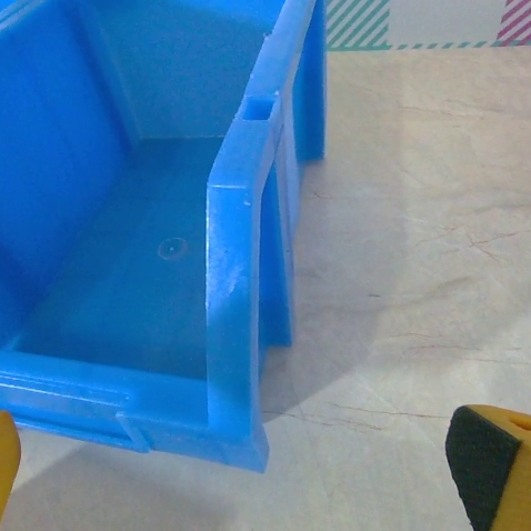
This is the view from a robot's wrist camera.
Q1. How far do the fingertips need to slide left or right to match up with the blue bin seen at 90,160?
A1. Something like 8 cm left.

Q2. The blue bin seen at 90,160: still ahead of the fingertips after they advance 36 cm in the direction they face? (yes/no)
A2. No

